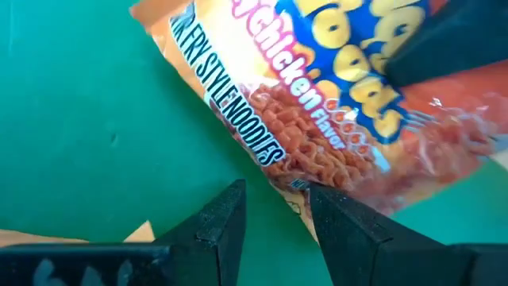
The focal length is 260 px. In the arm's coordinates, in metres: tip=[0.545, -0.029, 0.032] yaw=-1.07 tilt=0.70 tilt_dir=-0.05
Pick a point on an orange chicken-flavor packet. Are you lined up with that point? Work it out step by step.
Orange chicken-flavor packet: pixel (318, 103)
Spot straight below the gripper: (279, 190)
Error right in the picture ≈ 0.001 m
Error up in the picture ≈ 0.028 m
Picture right, in the arm's axes = (cos(yaw), sin(yaw)) = (cos(-1.07), sin(-1.07)) = (0.480, -0.877)
Picture up, in the arm's axes = (-sin(yaw), cos(yaw)) = (0.877, 0.480)
Move = error right * picture right + error up * picture up = 0.001 * (0.480, -0.877) + 0.028 * (0.877, 0.480) = (0.025, 0.013) m
New position = tip + move = (0.545, -0.029) + (0.025, 0.013) = (0.570, -0.016) m
Distance to move = sqrt(0.025^2 + 0.013^2) = 0.028 m
Lined up (within 0.02 m)? 0.028 >= 0.02, so no
